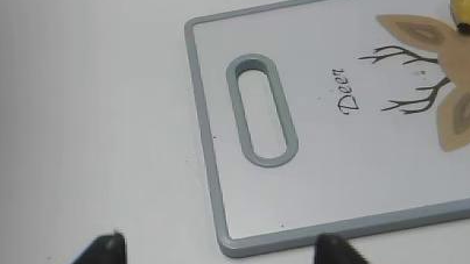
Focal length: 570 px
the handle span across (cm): 4.0
